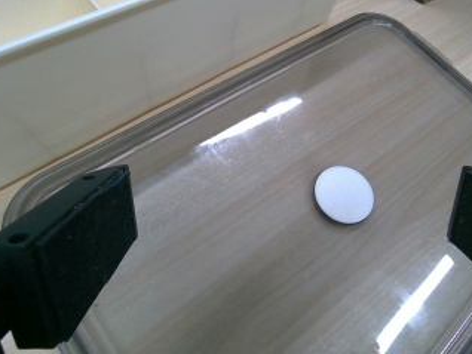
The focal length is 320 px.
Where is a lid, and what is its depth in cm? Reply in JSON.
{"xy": [247, 276], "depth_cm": 16.3}
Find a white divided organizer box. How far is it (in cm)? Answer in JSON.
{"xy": [70, 62], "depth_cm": 12.7}
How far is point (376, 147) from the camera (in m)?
0.209
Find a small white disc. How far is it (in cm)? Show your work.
Pixel: (343, 190)
Endpoints: (322, 173), (366, 217)
Size in pixels = sqrt((366 - 322)**2 + (217 - 173)**2) = 62 px
Physical size ~ 3.5 cm
Distance from the camera = focal length * physical size / size in pixels = 320 * 3.5 / 62 = 18.1 cm
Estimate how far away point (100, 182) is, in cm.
7.7
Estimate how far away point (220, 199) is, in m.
0.177
